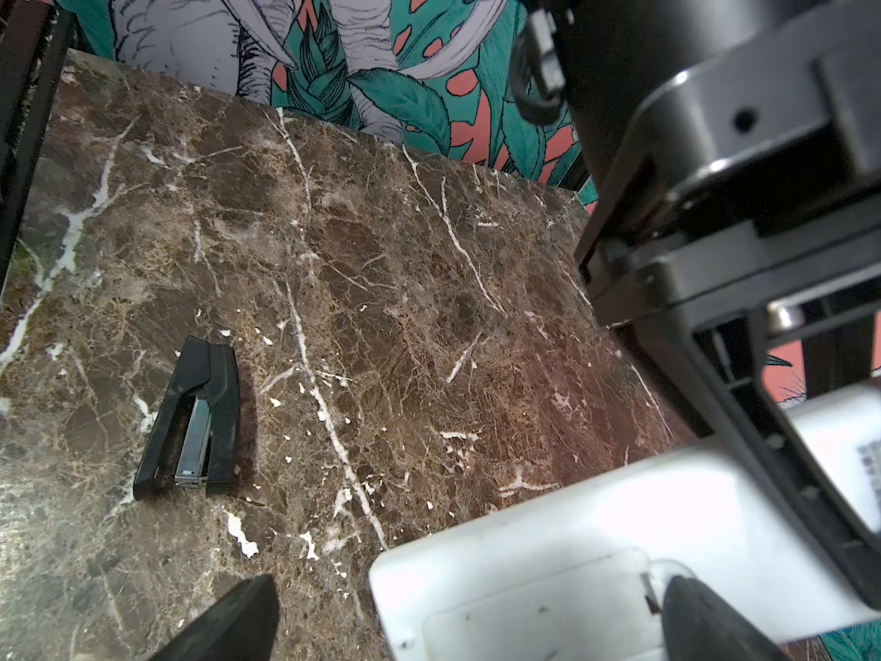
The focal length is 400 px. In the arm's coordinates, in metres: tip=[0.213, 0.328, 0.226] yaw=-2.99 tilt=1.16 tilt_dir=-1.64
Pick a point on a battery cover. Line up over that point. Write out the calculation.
Battery cover: pixel (532, 620)
Spot straight below the gripper: (436, 612)
Offset right in the picture ≈ 0.022 m
Offset up in the picture ≈ -0.002 m
Picture right, in the arm's axes = (cos(yaw), sin(yaw)) = (cos(-2.99), sin(-2.99)) = (-0.989, -0.151)
Picture up, in the arm's axes = (-sin(yaw), cos(yaw)) = (0.151, -0.989)
Move = offset right × picture right + offset up × picture up = 0.022 × (-0.989, -0.151) + (-0.002) × (0.151, -0.989) = (-0.022, -0.001) m
New position = tip + move = (0.213, 0.328) + (-0.022, -0.001) = (0.191, 0.327) m
Distance to move = √((-0.022)² + (-0.001)²) = 0.022 m
Lined up already (within 0.02 m)? 0.022 ≥ 0.02, so no
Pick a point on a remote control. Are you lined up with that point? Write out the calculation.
Remote control: pixel (550, 497)
Spot straight below the gripper: (436, 612)
Offset right in the picture ≈ 0.023 m
Offset up in the picture ≈ 0.024 m
Picture right, in the arm's axes = (cos(yaw), sin(yaw)) = (cos(-2.99), sin(-2.99)) = (-0.989, -0.151)
Picture up, in the arm's axes = (-sin(yaw), cos(yaw)) = (0.151, -0.989)
Move = offset right × picture right + offset up × picture up = 0.023 × (-0.989, -0.151) + 0.024 × (0.151, -0.989) = (-0.019, -0.027) m
New position = tip + move = (0.213, 0.328) + (-0.019, -0.027) = (0.194, 0.301) m
Distance to move = √((-0.019)² + (-0.027)²) = 0.033 m
Lined up (within 0.02 m)? 0.033 ≥ 0.02, so no
